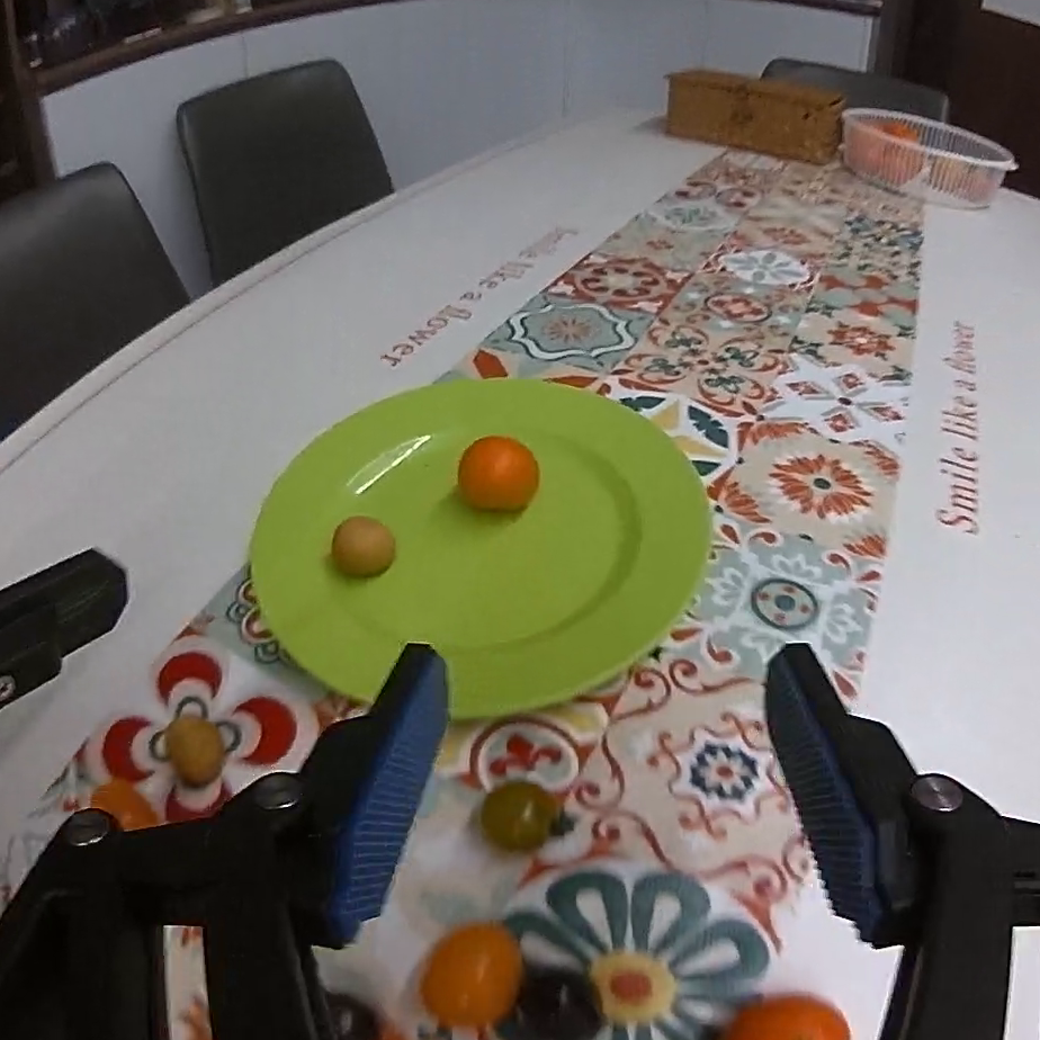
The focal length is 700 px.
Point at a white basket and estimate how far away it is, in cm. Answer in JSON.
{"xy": [893, 149], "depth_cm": 77.5}
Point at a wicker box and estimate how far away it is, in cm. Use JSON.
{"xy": [750, 114], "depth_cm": 88.7}
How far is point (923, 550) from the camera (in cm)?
33.3
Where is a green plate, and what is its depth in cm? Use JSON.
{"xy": [537, 601], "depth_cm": 29.9}
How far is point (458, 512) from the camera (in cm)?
34.1
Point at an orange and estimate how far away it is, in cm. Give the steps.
Pixel: (499, 474)
Edge pixels: (457, 473), (538, 473)
Size in the image = 538 - 457 = 81 px
True size ≈ 3.9 cm
Distance = focal length · true size / size in the image = 700 · 3.9 / 81 = 33.7 cm
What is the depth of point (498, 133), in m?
1.630
